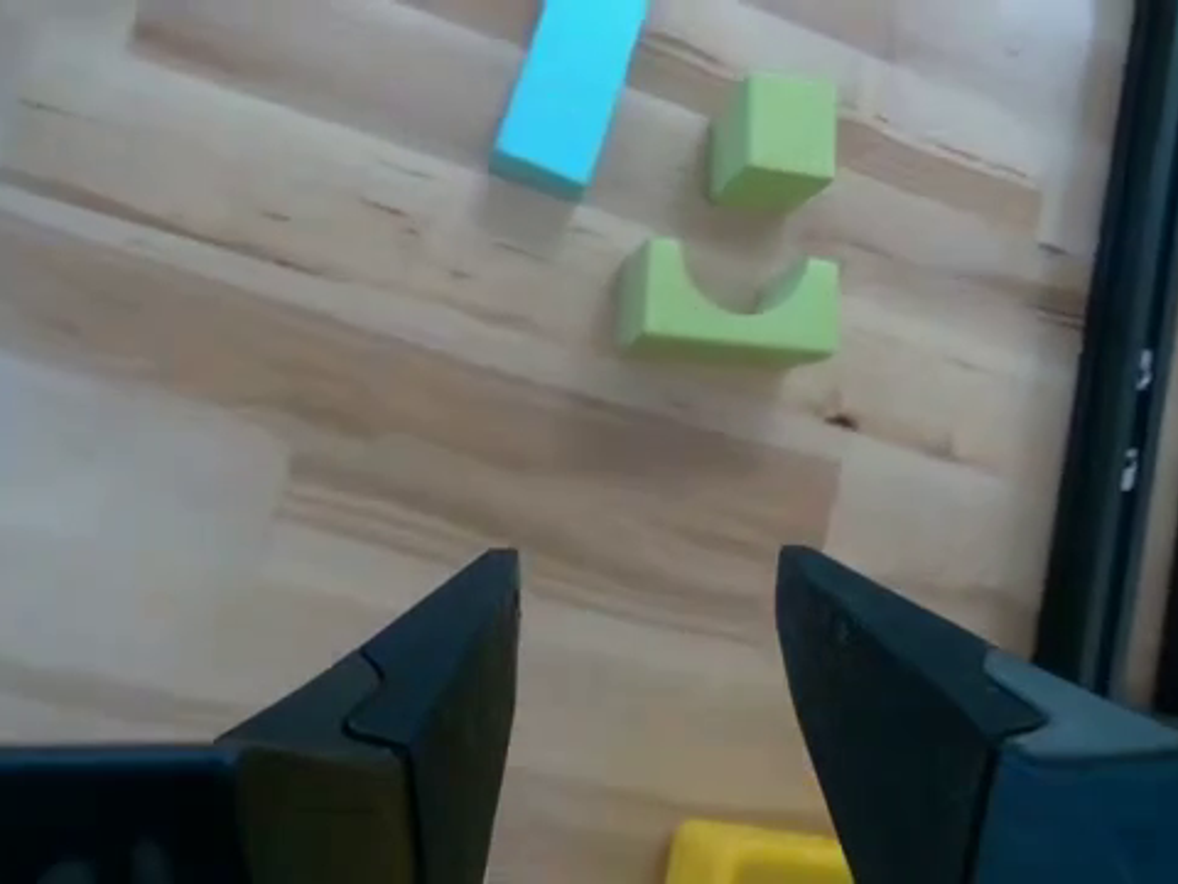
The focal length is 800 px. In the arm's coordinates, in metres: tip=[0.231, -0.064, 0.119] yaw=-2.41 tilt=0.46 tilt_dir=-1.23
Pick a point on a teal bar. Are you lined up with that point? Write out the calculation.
Teal bar: pixel (573, 92)
Going straight down, the gripper lands at: (534, 532)
Error right in the picture ≈ 0.008 m
Error up in the picture ≈ 0.134 m
Picture right, in the arm's axes = (cos(yaw), sin(yaw)) = (cos(-2.41), sin(-2.41)) = (-0.744, -0.668)
Picture up, in the arm's axes = (-sin(yaw), cos(yaw)) = (0.668, -0.744)
Move = error right × picture right + error up × picture up = 0.008 × (-0.744, -0.668) + 0.134 × (0.668, -0.744) = (0.084, -0.105) m
Target = tip + move = (0.231, -0.064) + (0.084, -0.105) = (0.315, -0.169) m
Length of the move = √(0.084² + (-0.105)²) = 0.134 m
Lined up (within 0.02 m)? 0.134 ≥ 0.02, so no
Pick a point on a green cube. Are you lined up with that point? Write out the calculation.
Green cube: pixel (774, 136)
Going straight down, the gripper lands at: (534, 532)
Error right in the picture ≈ 0.068 m
Error up in the picture ≈ 0.119 m
Picture right, in the arm's axes = (cos(yaw), sin(yaw)) = (cos(-2.41), sin(-2.41)) = (-0.744, -0.668)
Picture up, in the arm's axes = (-sin(yaw), cos(yaw)) = (0.668, -0.744)
Move = error right × picture right + error up × picture up = 0.068 × (-0.744, -0.668) + 0.119 × (0.668, -0.744) = (0.029, -0.134) m
Target = tip + move = (0.231, -0.064) + (0.029, -0.134) = (0.260, -0.198) m
Length of the move = √(0.029² + (-0.134)²) = 0.137 m
Lined up (within 0.02 m)? 0.137 ≥ 0.02, so no
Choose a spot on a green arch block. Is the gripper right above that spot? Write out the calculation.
Green arch block: pixel (730, 335)
Going straight down, the gripper lands at: (534, 532)
Error right in the picture ≈ 0.054 m
Error up in the picture ≈ 0.058 m
Picture right, in the arm's axes = (cos(yaw), sin(yaw)) = (cos(-2.41), sin(-2.41)) = (-0.744, -0.668)
Picture up, in the arm's axes = (-sin(yaw), cos(yaw)) = (0.668, -0.744)
Move = error right × picture right + error up × picture up = 0.054 × (-0.744, -0.668) + 0.058 × (0.668, -0.744) = (-0.001, -0.079) m
Target = tip + move = (0.231, -0.064) + (-0.001, -0.079) = (0.230, -0.143) m
Length of the move = √((-0.001)² + (-0.079)²) = 0.079 m
Lined up (within 0.02 m)? 0.079 ≥ 0.02, so no
